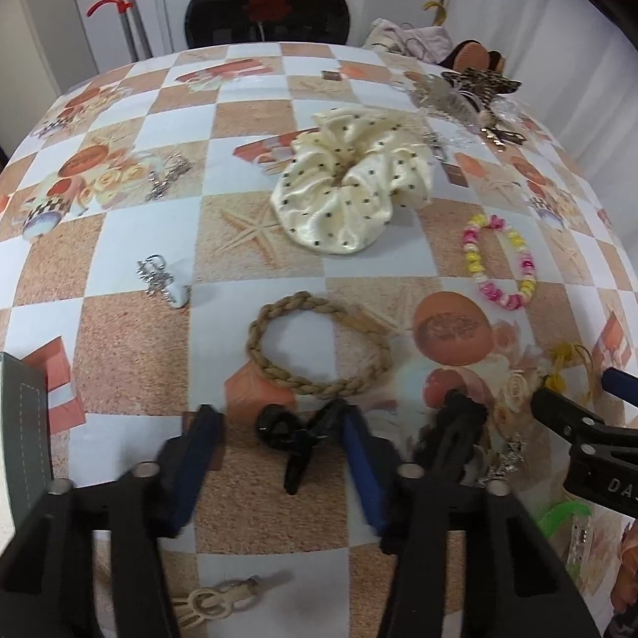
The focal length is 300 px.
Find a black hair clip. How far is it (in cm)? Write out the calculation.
Position in the image: (279, 427)
Edge pixels: (262, 410), (315, 445)
Apparent size = sqrt((315 - 262)**2 + (445 - 410)**2) = 64 px
Real size ~ 2.5 cm
Depth = focal length * real size / apparent size = 300 * 2.5 / 64 = 11.7 cm
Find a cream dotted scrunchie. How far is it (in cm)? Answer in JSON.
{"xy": [364, 163], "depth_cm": 13.4}
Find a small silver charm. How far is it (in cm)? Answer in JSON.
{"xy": [153, 272], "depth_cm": 15.0}
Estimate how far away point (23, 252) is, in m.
0.158
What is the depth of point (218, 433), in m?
0.120
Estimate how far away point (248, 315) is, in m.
0.143
